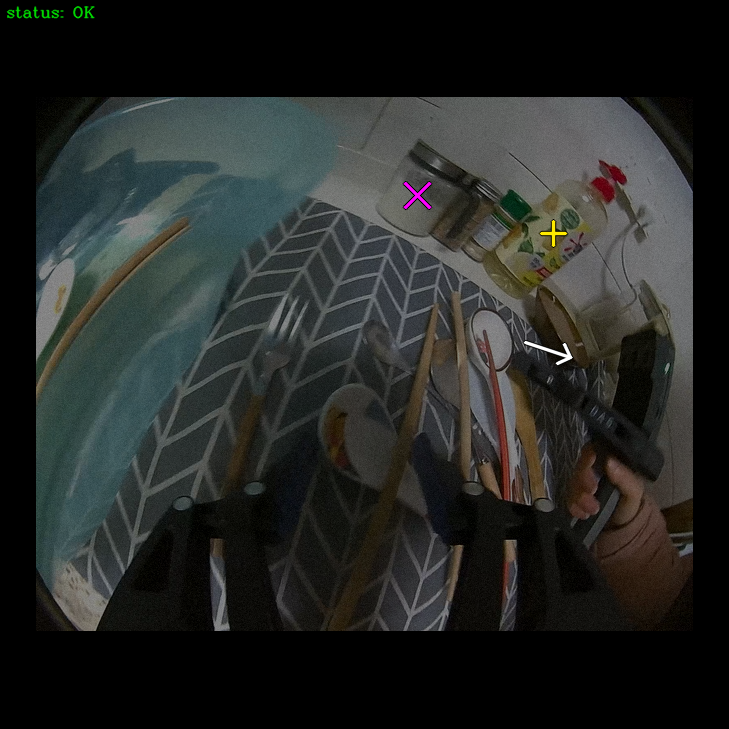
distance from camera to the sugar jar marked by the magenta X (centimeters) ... 21
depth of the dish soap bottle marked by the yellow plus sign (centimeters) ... 20
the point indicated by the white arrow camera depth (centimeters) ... 24
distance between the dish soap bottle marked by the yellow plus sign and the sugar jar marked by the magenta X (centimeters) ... 17
